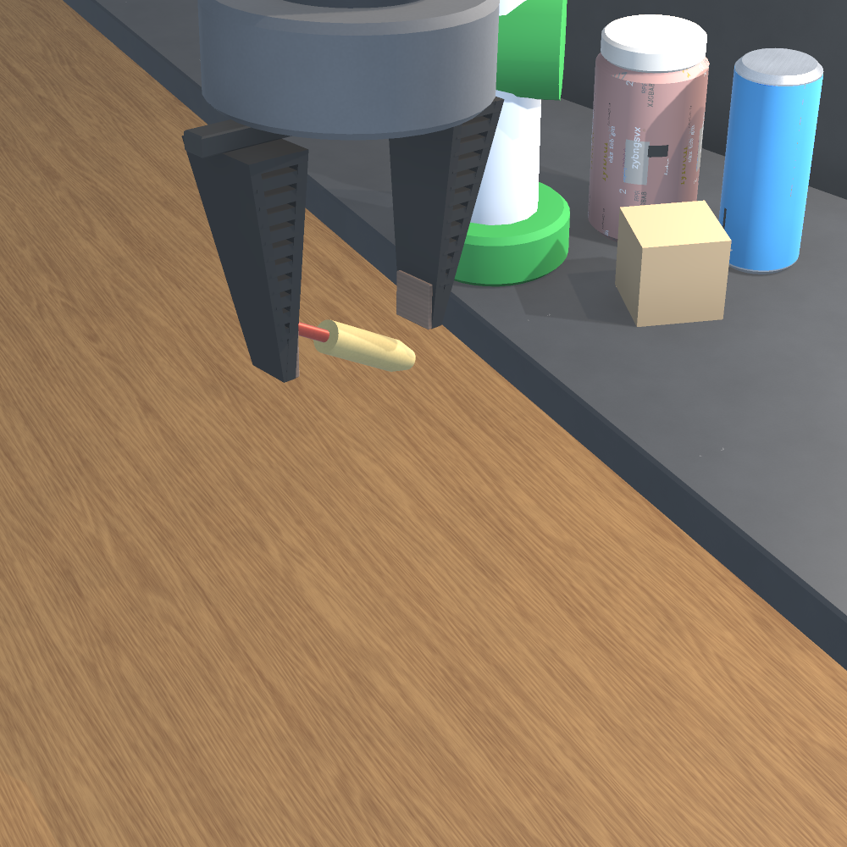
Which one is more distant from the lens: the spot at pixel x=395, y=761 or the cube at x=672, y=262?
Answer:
spot at pixel x=395, y=761
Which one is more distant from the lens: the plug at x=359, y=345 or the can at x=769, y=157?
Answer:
can
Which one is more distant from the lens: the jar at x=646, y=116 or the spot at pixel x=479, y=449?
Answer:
spot at pixel x=479, y=449
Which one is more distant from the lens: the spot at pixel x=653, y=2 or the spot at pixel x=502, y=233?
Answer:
spot at pixel x=653, y=2
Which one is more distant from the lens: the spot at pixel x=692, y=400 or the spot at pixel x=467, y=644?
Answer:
spot at pixel x=467, y=644
